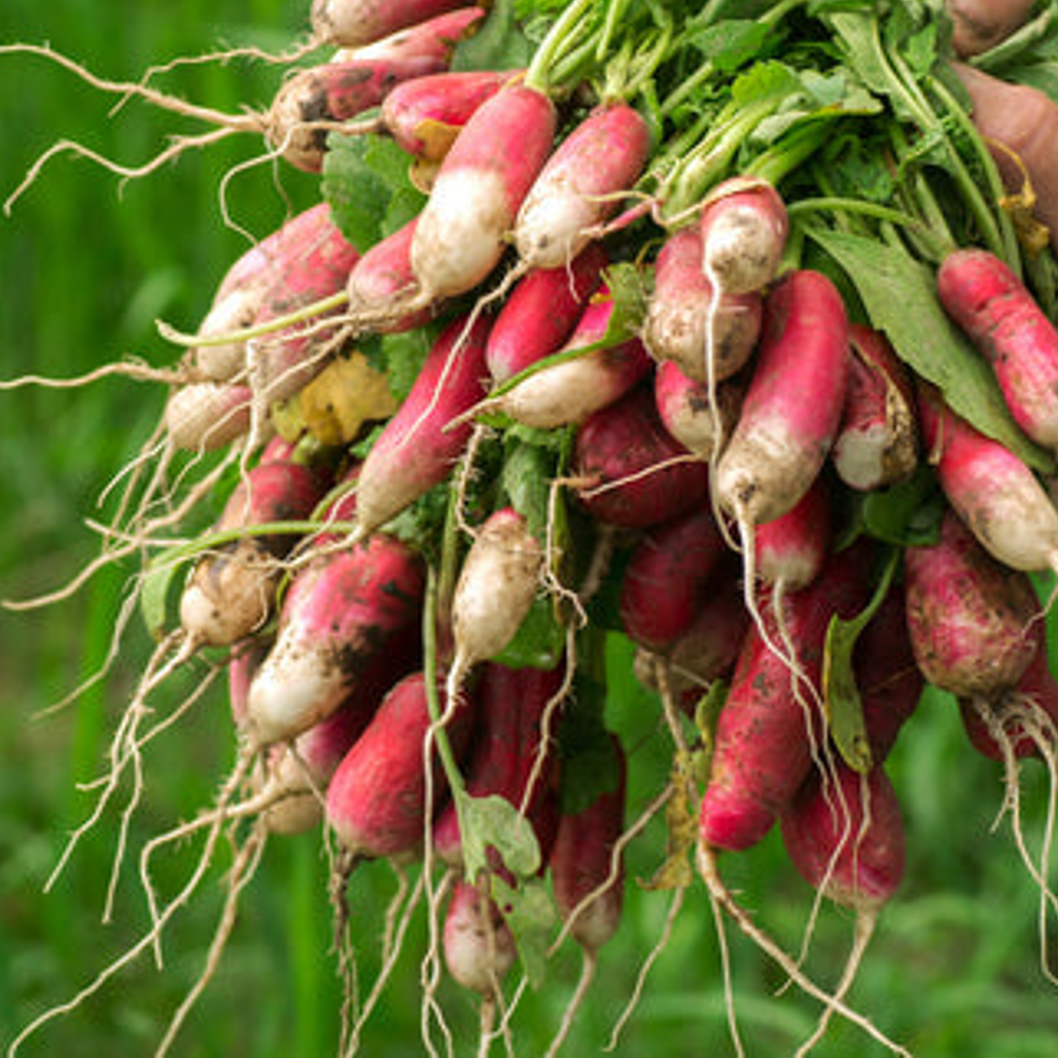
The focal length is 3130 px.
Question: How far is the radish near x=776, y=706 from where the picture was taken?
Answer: About 879 mm

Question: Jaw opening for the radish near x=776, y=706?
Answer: About 28 mm

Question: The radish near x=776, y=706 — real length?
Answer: About 91 mm

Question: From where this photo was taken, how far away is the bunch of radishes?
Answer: About 860 mm

